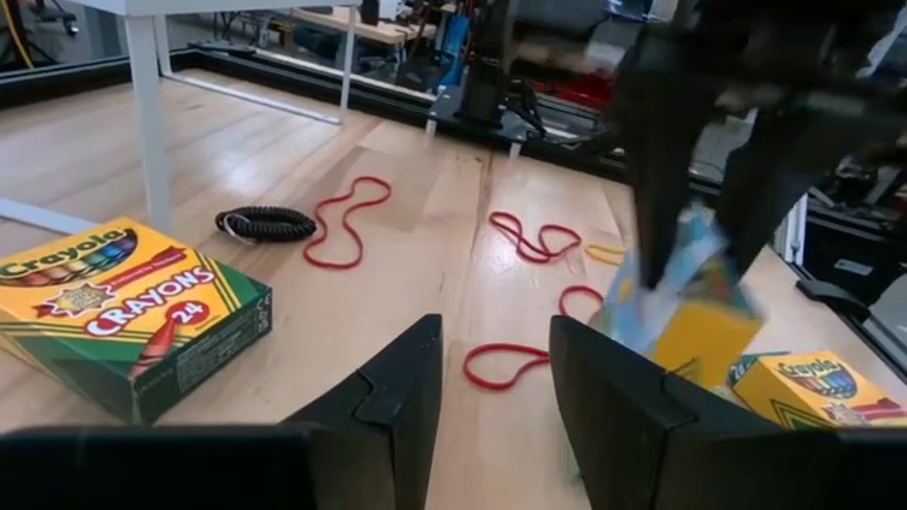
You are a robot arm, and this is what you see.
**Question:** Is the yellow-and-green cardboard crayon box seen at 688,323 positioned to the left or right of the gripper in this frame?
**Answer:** Right

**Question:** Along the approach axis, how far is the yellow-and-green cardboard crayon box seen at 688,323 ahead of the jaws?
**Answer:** 4.2 centimeters

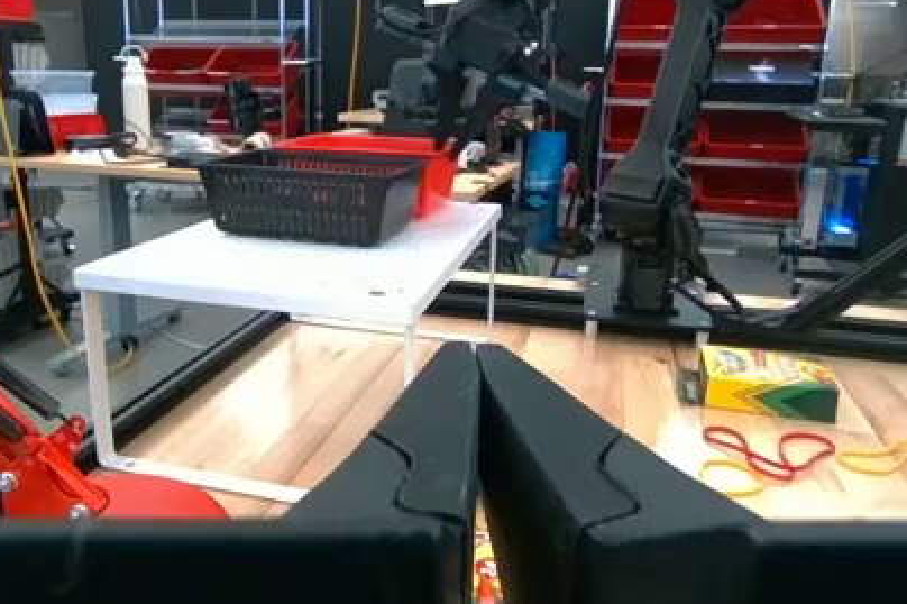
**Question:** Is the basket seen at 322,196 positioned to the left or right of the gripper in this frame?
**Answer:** Left

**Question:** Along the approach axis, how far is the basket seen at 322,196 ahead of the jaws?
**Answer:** 39.5 centimeters

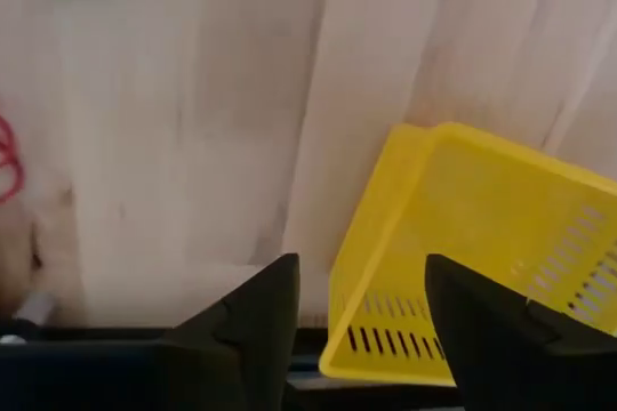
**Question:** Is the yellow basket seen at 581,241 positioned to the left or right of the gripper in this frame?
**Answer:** Right

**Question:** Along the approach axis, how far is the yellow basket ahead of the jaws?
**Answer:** 7.7 centimeters

